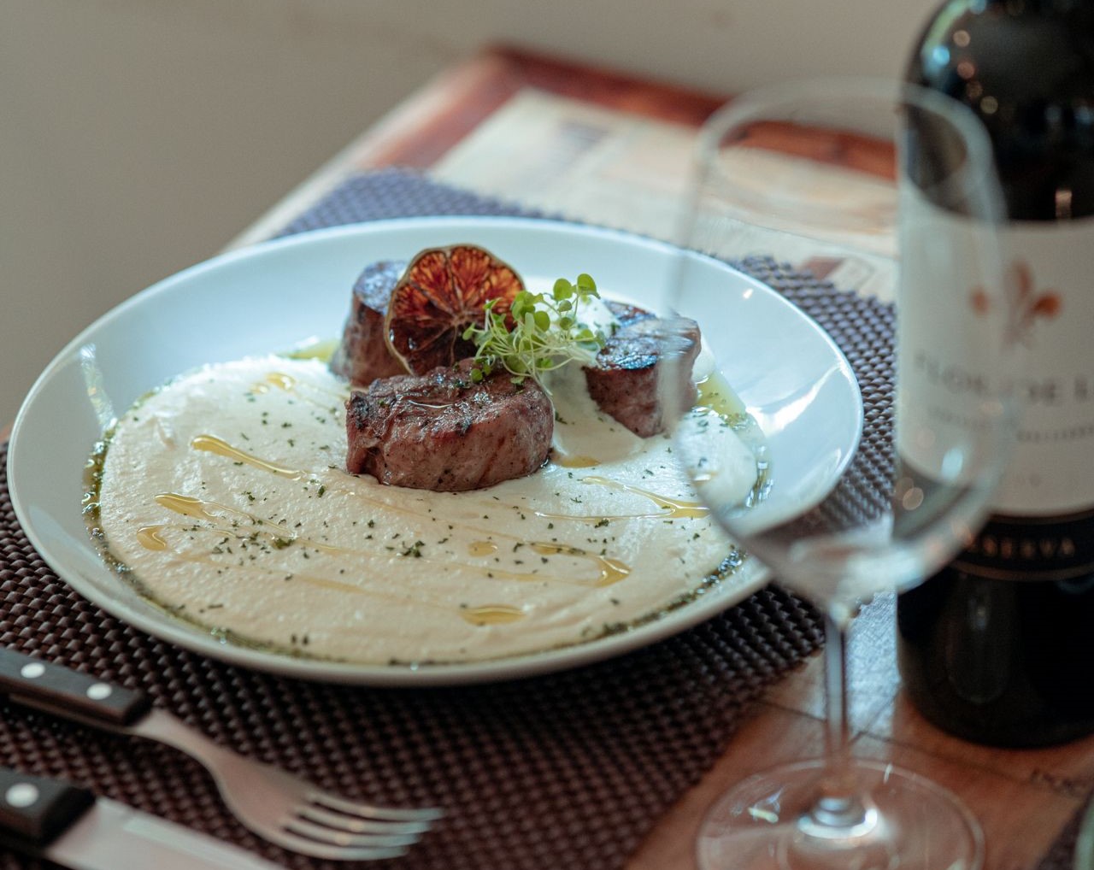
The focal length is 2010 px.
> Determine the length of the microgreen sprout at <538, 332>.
roughly 4.3 cm
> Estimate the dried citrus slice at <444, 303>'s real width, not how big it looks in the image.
roughly 4.6 cm
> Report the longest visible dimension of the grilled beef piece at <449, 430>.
roughly 6.3 cm
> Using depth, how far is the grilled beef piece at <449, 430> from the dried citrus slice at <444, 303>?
roughly 7.3 cm
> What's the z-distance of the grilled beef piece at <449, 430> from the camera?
roughly 60.4 cm
